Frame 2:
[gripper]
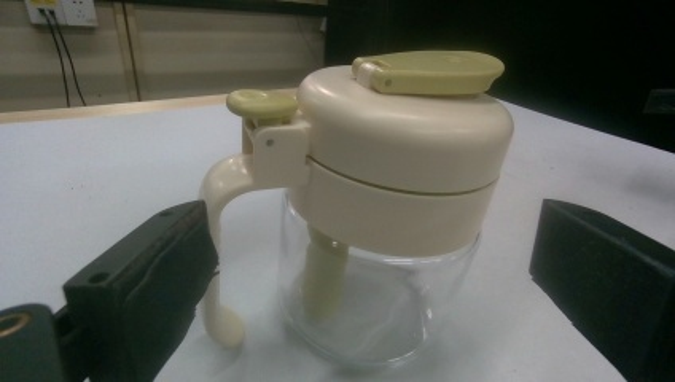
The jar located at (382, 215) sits 11.1 cm from the camera.
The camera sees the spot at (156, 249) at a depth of 6.7 cm.
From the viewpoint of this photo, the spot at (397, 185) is 10.5 cm away.
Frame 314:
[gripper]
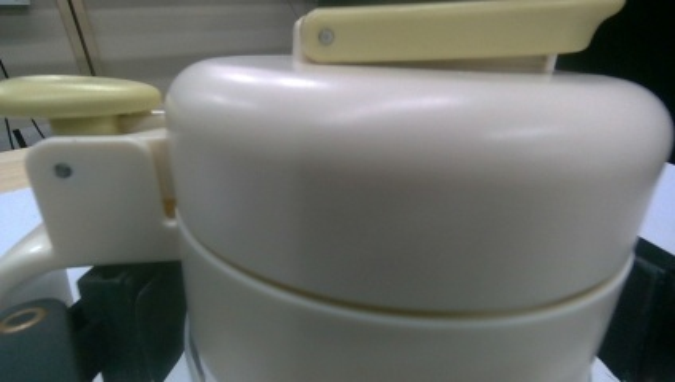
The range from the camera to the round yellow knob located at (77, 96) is 5.8 cm.
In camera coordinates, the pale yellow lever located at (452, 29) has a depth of 5.3 cm.
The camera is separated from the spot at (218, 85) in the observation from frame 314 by 5.0 cm.
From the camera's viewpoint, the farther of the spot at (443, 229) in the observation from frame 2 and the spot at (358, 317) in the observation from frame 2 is the spot at (358, 317) in the observation from frame 2.
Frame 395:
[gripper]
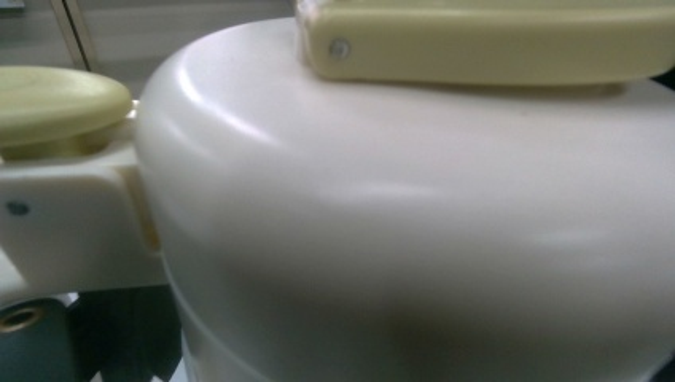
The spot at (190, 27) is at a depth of 122.5 cm.
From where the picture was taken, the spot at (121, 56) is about 113.1 cm away.
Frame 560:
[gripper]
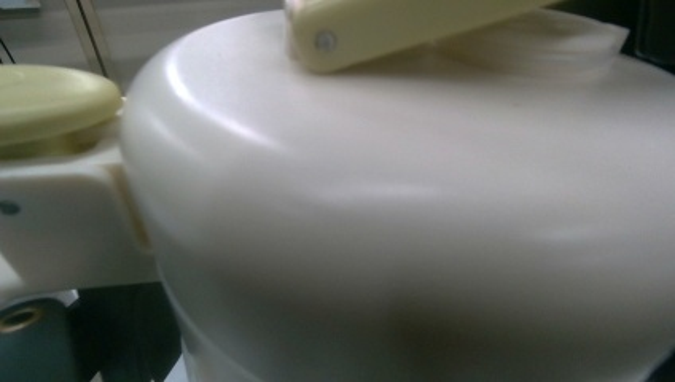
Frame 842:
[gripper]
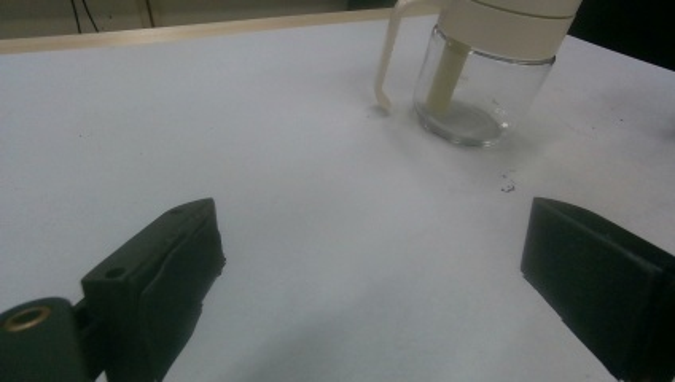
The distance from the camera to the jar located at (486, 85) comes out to 22.6 cm.
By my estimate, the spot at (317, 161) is 22.5 cm from the camera.
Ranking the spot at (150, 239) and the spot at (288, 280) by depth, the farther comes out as the spot at (288, 280).
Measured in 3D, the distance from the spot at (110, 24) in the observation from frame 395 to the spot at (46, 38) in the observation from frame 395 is 17.3 cm.
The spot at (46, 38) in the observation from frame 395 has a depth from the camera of 98.8 cm.
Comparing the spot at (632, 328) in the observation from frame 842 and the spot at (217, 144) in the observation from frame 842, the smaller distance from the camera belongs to the spot at (632, 328) in the observation from frame 842.
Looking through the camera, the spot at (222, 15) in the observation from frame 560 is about 126.0 cm away.
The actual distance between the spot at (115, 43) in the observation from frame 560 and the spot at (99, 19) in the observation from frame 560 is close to 7.4 cm.
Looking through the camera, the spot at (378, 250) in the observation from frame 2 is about 11.9 cm away.
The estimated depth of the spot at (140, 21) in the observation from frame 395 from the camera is 112.1 cm.
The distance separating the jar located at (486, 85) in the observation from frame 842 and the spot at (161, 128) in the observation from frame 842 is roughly 21.7 cm.
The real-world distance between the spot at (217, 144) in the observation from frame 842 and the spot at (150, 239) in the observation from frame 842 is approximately 16.4 cm.
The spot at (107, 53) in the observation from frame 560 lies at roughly 109.5 cm from the camera.
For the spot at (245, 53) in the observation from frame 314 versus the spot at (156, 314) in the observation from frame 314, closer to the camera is the spot at (156, 314) in the observation from frame 314.
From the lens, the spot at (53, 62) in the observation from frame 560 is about 101.7 cm away.
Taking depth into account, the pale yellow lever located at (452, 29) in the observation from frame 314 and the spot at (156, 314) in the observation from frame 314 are 7.4 cm apart.
